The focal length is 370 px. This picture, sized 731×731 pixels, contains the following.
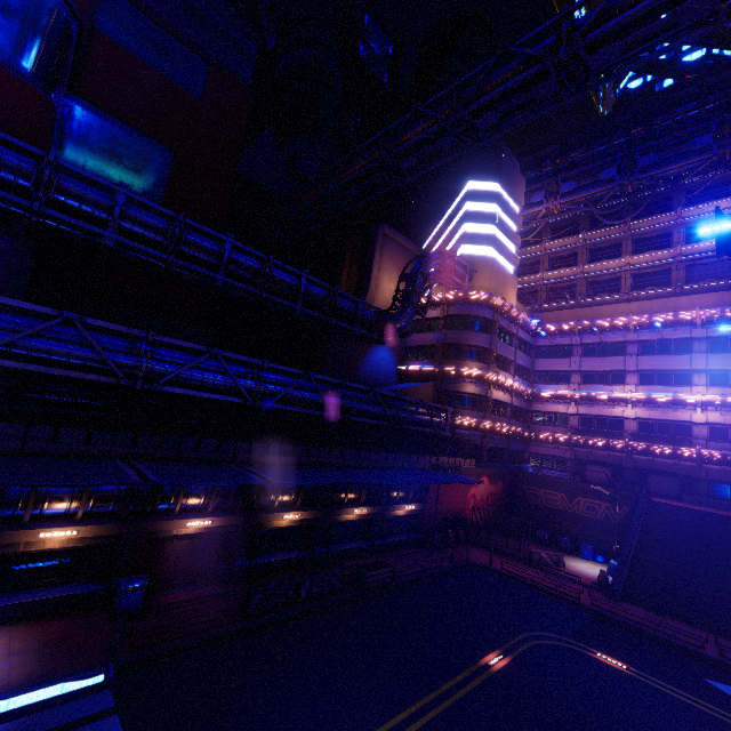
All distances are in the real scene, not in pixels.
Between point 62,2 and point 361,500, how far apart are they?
30.2 meters

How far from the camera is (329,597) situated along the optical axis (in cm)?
1745

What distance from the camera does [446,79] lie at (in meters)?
58.4

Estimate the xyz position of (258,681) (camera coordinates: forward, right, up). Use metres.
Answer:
(11.70, -3.42, -10.11)

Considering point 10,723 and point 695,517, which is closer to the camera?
point 10,723

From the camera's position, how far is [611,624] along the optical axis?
1948 cm

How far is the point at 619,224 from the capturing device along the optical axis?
151 feet

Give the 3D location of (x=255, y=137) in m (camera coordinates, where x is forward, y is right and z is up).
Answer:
(39.56, -11.93, 24.66)

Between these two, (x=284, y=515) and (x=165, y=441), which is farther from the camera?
(x=284, y=515)

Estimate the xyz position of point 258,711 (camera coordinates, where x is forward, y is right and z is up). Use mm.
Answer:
(10547, -3082, -9970)

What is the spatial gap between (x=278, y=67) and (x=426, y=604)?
166 feet

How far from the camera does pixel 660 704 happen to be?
13.5 metres

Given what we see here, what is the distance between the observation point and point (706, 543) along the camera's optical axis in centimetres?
2475

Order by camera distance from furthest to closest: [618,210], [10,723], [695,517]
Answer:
1. [618,210]
2. [695,517]
3. [10,723]

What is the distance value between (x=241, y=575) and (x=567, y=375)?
3788cm

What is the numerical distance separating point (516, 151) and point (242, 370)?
79.8m

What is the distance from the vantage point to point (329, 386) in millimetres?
21531

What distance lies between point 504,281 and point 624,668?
33097 mm

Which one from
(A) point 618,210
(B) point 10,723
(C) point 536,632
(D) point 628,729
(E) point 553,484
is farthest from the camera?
(A) point 618,210

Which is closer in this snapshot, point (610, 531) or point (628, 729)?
point (628, 729)

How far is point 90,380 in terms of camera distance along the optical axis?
1409 cm

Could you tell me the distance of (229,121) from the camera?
30.2 meters

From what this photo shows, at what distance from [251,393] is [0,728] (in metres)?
11.7
